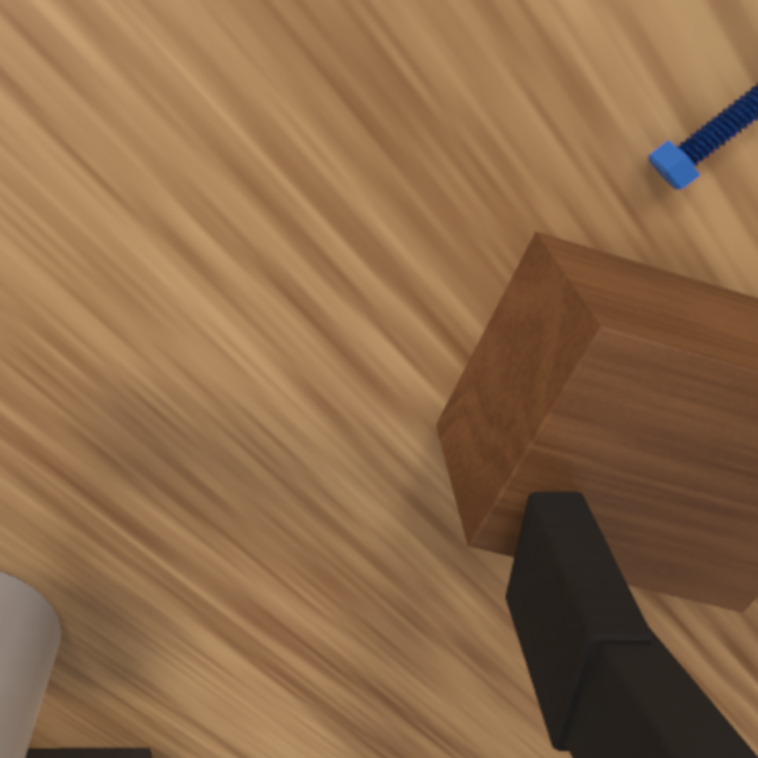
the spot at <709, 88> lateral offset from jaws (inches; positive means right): +3
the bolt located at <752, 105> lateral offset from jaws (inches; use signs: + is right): +3
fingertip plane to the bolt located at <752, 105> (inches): 1
